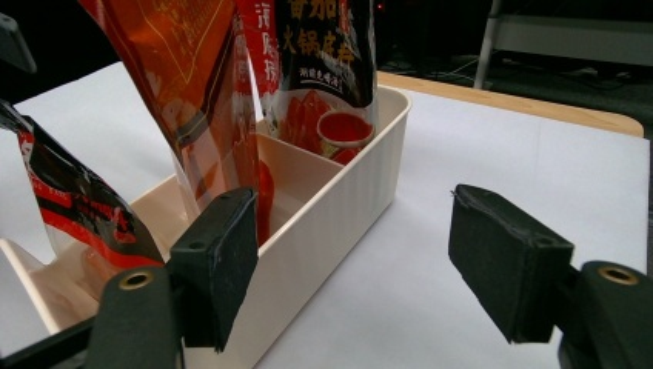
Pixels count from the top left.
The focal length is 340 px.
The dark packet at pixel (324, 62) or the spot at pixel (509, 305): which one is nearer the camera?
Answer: The spot at pixel (509, 305)
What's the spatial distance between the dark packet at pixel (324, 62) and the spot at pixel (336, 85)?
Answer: 1.7 centimeters
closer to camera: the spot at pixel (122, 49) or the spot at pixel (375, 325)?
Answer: The spot at pixel (122, 49)
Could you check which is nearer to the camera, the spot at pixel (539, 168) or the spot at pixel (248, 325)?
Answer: The spot at pixel (248, 325)
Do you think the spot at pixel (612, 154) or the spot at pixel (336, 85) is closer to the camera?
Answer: The spot at pixel (336, 85)
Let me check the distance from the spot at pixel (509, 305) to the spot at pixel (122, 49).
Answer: 10.1 centimeters
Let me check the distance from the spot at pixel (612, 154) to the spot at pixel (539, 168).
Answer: 7.4 centimeters
